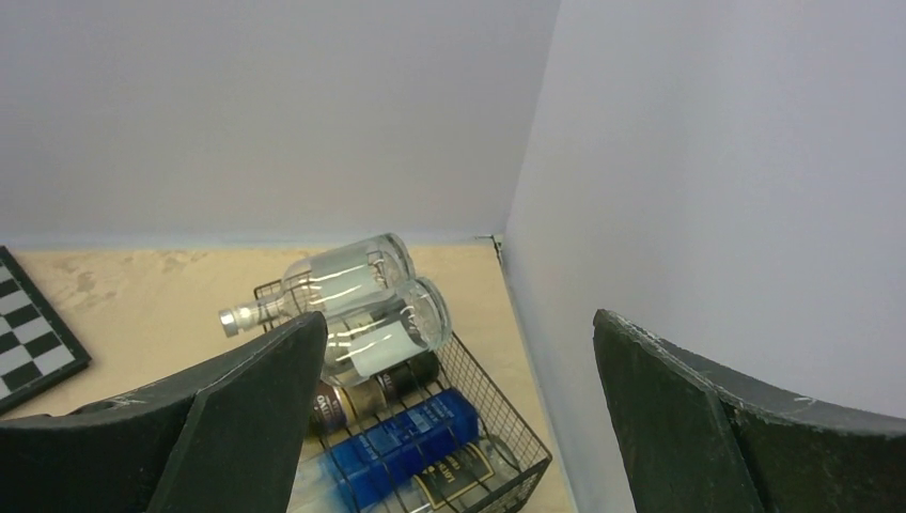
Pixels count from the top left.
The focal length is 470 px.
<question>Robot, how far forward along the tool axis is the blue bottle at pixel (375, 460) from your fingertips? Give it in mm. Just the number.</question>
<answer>117</answer>
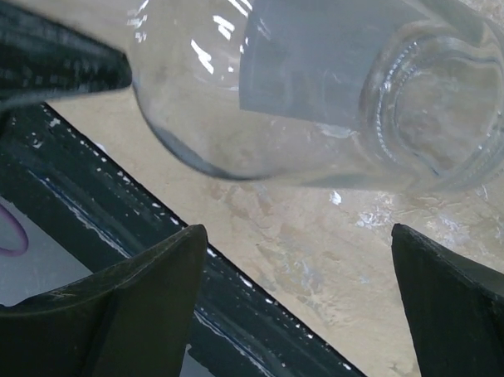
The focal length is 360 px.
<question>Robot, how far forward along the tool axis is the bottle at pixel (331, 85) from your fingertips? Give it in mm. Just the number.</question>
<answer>116</answer>
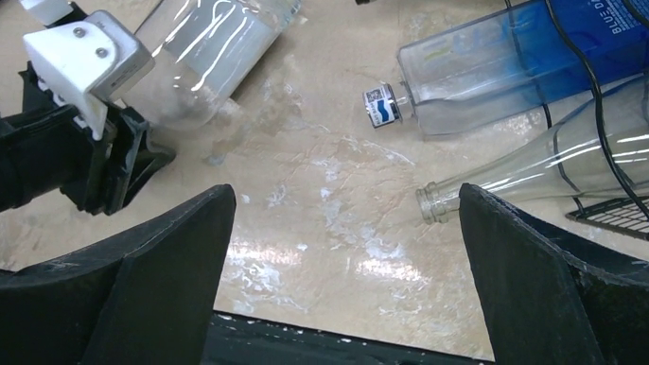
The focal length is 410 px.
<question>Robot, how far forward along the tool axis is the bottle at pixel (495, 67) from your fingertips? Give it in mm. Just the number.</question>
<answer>149</answer>
